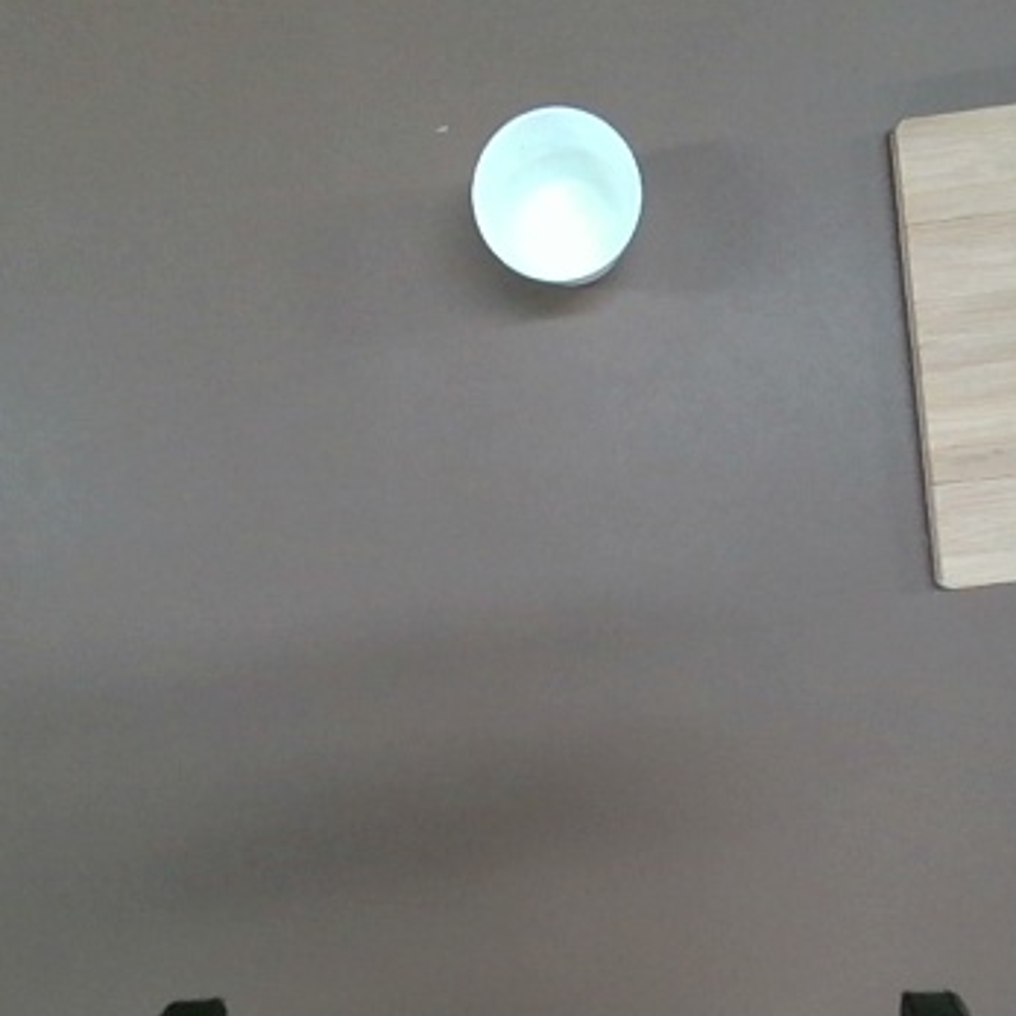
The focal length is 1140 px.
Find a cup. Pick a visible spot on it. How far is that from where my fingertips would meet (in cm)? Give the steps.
Where the fingertips would meet: at (564, 1011), depth ≈ 16.4 cm
Cup: at (557, 191), depth ≈ 54.0 cm
Ahead = object depth − fingertip depth = 54.0 − 16.4 = 37.6 cm
Right of the fingertips ≈ -2.8 cm
Down from the fingertips ≈ -25.4 cm
Total distance = √(ahead² + right² + down²) = √(37.6² + (-2.8)² + (-25.4)²) = 45.5 cm
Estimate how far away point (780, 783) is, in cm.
62.0
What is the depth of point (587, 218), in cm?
54.6
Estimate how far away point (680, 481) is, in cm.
60.3
